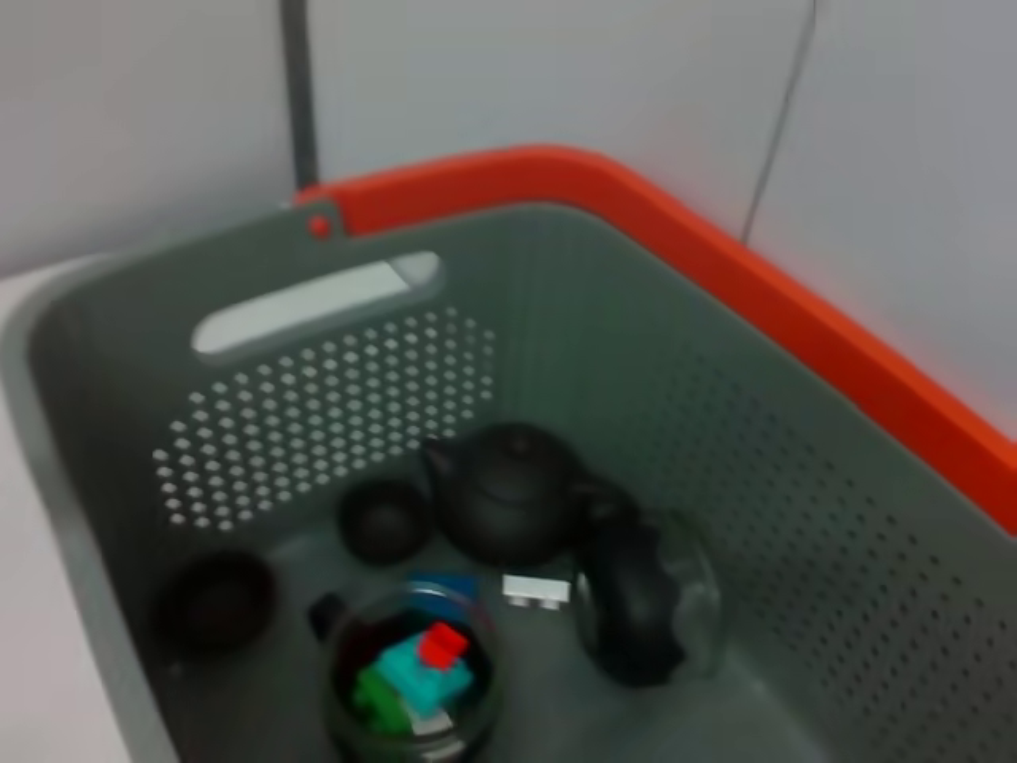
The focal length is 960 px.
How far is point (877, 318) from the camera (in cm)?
35.6
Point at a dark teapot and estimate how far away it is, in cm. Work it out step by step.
Position in the image: (517, 496)
Opposite edges: (435, 512), (590, 478)
Size in the image = √((590 - 435)² + (512 - 478)²) = 159 px
Actual size ≈ 8.0 cm
Depth = focal length × actual size / size in the image = 960 × 8.0 / 159 = 48.3 cm
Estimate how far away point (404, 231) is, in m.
0.412
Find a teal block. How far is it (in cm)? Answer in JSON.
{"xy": [425, 687], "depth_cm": 40.1}
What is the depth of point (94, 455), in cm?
35.8
